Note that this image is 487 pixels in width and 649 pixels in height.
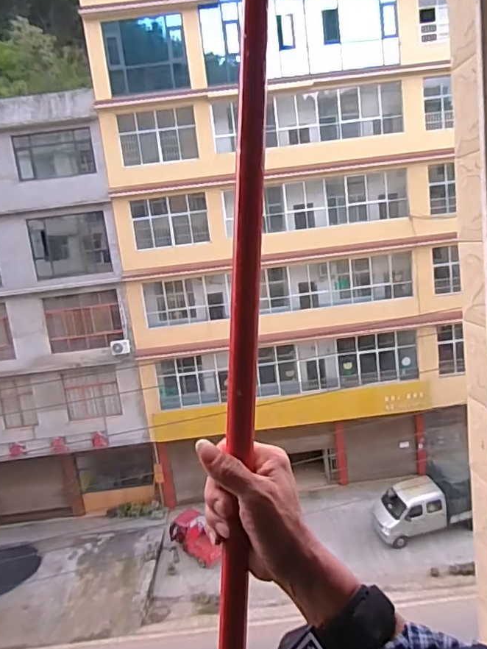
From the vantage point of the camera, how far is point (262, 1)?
15.42 inches

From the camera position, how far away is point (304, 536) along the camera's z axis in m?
0.39

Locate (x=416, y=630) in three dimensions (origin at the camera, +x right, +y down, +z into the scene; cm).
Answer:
(12.8, 22.5, 35.7)

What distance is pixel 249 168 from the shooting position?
1.299 feet

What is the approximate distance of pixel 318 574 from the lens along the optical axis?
381 millimetres

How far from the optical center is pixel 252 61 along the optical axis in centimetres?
38.9

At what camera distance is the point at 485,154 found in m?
0.42

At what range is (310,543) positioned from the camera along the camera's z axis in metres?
0.39

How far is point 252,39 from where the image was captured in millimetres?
386

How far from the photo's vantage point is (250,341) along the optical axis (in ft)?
1.33
